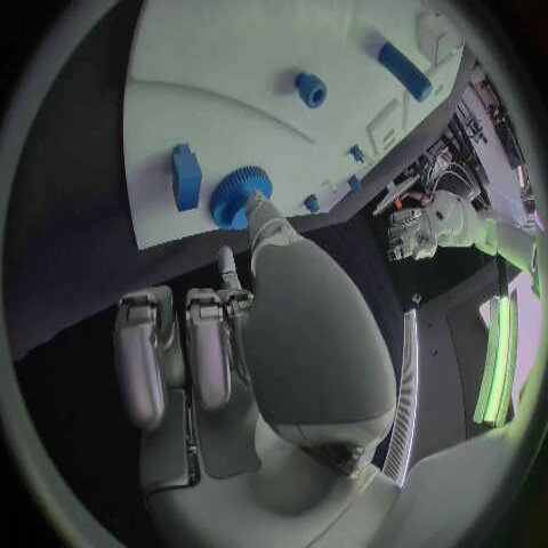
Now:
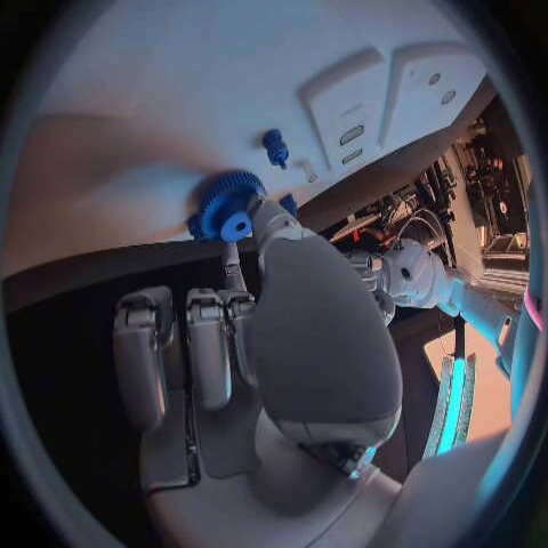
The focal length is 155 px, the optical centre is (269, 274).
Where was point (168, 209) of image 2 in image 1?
[302, 191]
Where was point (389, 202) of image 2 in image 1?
[425, 161]
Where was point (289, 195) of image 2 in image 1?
[353, 176]
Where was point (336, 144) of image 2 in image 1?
[381, 142]
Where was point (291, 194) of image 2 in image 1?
[355, 175]
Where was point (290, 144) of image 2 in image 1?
[361, 148]
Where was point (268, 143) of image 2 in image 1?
[354, 151]
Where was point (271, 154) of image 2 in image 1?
[356, 157]
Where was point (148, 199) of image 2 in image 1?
[299, 184]
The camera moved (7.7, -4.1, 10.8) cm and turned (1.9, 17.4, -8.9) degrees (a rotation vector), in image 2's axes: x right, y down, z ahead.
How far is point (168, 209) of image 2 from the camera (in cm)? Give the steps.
Match in image 1: (302, 191)
Lens distortion: too large to triangulate
Depth by eye ≈ 10.4 cm
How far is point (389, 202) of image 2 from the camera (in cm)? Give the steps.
Match in image 1: (425, 161)
Lens distortion: too large to triangulate
Depth by eye ≈ 98.1 cm
